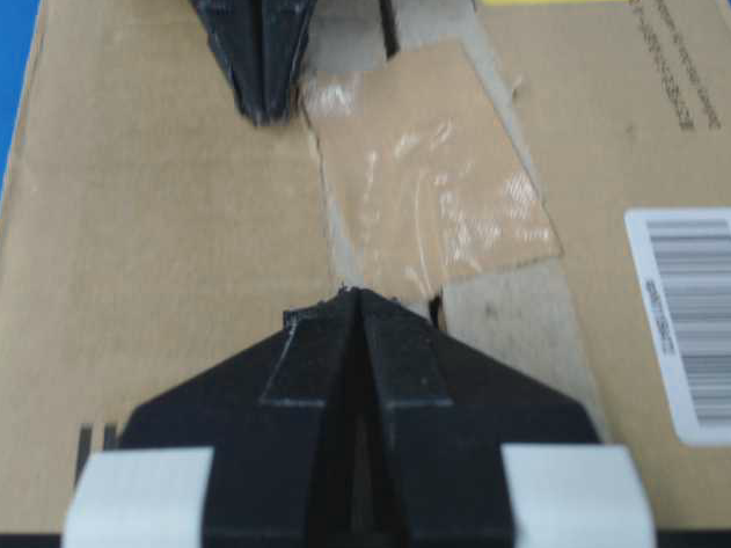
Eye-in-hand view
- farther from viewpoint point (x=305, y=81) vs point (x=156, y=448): Point (x=305, y=81)
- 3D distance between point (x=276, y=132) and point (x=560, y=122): 75 millimetres
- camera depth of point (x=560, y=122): 199 millimetres
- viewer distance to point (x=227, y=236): 184 millimetres
